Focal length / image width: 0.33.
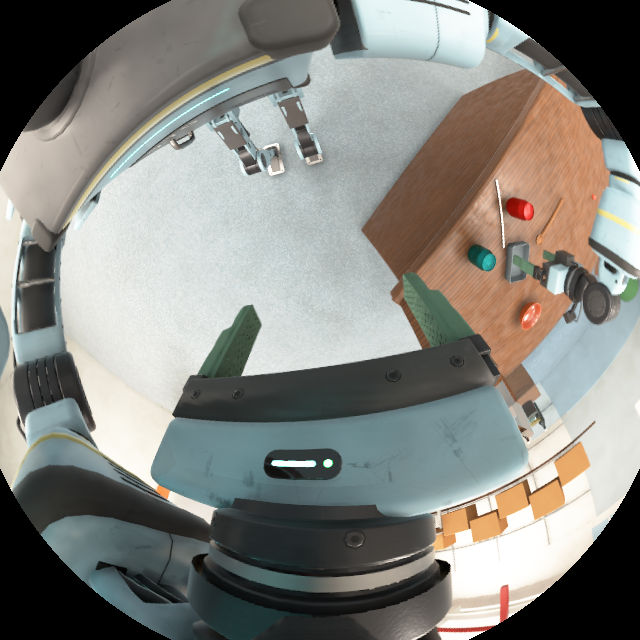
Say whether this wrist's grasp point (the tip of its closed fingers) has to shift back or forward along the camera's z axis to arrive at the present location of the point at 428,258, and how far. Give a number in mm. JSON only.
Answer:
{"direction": "forward", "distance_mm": 281}

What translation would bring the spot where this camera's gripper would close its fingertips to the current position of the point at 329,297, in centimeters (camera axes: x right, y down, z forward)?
(6.2, -14.6, 135.2)

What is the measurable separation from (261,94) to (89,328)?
3.817m

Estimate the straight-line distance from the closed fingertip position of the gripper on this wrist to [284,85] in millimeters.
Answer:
352

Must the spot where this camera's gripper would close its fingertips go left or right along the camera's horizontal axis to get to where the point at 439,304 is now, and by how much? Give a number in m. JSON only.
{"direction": "right", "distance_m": 0.057}

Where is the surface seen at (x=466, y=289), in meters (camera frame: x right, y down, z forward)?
(0.385, -0.080, 0.464)

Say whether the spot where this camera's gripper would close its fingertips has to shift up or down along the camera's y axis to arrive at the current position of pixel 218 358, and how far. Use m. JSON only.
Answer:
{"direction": "down", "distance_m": 0.036}

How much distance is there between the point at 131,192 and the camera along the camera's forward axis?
98.4 centimetres

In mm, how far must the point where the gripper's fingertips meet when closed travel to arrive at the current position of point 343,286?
1326

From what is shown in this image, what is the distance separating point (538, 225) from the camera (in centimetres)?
32.6

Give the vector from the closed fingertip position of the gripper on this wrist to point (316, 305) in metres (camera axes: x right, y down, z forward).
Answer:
(-0.031, -0.091, 1.393)

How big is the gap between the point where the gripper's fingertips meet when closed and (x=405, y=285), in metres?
0.056

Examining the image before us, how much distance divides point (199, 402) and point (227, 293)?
5.257 ft

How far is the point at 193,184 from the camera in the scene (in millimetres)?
1033

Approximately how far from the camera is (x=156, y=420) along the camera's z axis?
2.531 metres

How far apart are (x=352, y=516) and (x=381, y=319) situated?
163.6 cm

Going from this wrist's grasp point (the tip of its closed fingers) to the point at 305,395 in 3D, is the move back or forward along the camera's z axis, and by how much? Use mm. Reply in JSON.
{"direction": "back", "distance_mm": 92}

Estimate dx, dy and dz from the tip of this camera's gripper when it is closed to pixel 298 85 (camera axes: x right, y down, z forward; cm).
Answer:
(-4.9, -46.5, 8.9)

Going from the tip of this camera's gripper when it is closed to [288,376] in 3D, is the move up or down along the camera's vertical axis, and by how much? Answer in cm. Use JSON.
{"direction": "down", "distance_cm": 3.3}

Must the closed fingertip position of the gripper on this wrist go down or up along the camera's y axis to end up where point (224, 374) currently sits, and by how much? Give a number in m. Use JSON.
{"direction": "down", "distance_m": 0.044}
